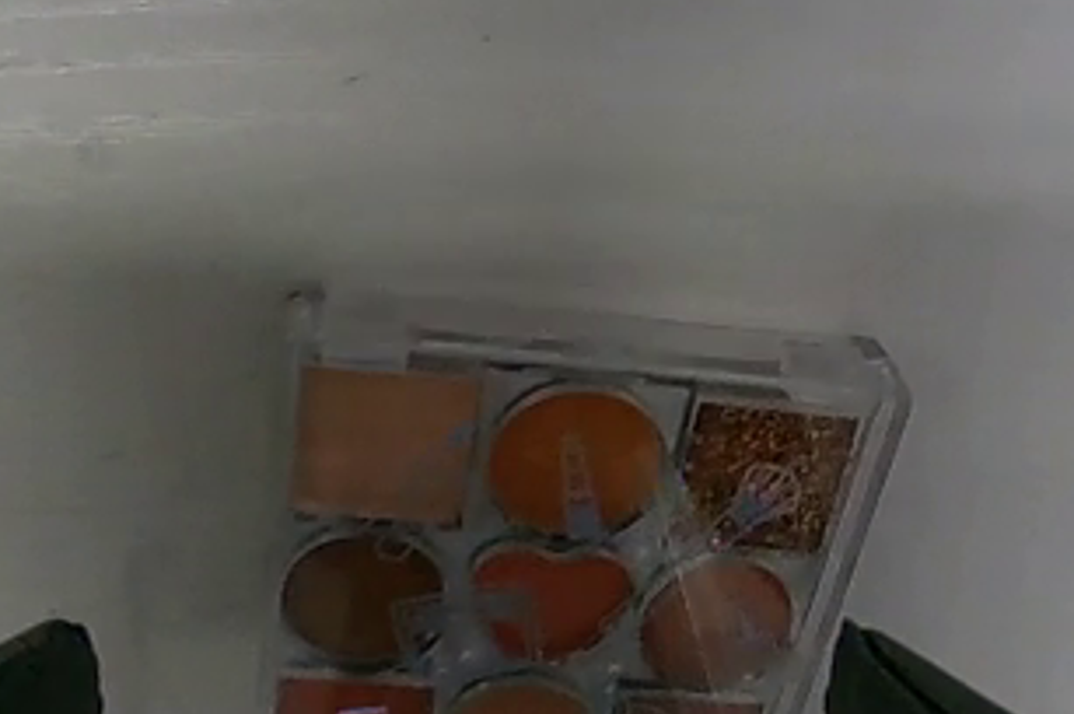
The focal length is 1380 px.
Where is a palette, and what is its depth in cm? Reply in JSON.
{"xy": [568, 533], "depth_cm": 15.4}
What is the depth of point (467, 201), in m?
0.135
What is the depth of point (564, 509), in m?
0.152
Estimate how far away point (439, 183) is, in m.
0.134
